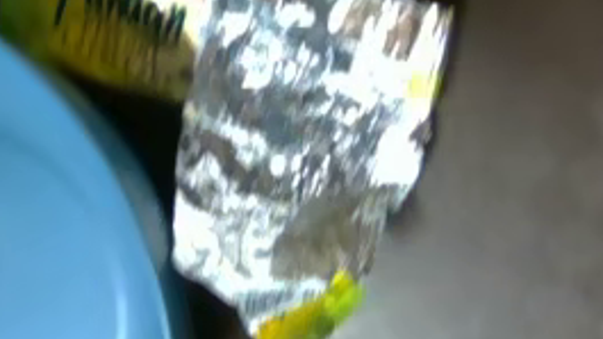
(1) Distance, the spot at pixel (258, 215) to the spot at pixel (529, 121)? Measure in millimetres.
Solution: The segment joining the spot at pixel (258, 215) and the spot at pixel (529, 121) has a length of 74 millimetres.
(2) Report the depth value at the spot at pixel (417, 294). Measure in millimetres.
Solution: From the lens, the spot at pixel (417, 294) is about 209 millimetres away.
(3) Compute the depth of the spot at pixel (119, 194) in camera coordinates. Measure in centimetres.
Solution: The spot at pixel (119, 194) is at a depth of 17.5 centimetres.
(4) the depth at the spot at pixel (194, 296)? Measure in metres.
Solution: The spot at pixel (194, 296) has a depth from the camera of 0.230 metres.
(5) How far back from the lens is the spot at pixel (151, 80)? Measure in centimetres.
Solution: The camera is separated from the spot at pixel (151, 80) by 21.5 centimetres.
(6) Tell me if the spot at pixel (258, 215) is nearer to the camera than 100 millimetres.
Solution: no
